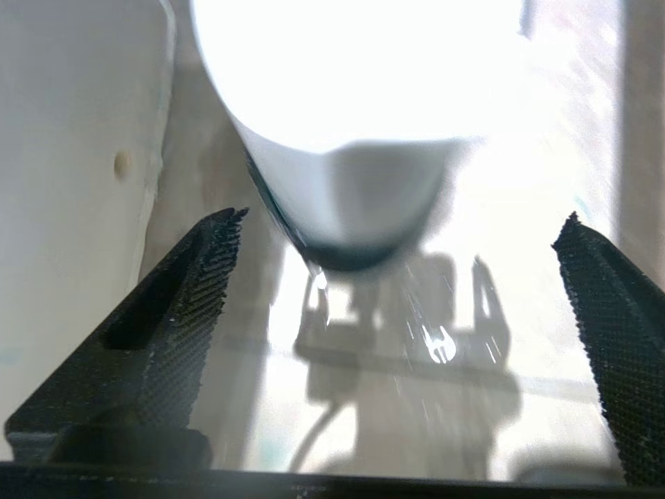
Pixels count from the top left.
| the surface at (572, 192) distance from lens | 27.4cm. |
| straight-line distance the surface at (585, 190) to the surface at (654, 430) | 23.7cm. |
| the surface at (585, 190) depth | 27.4cm. |
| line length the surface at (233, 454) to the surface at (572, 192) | 26.4cm. |
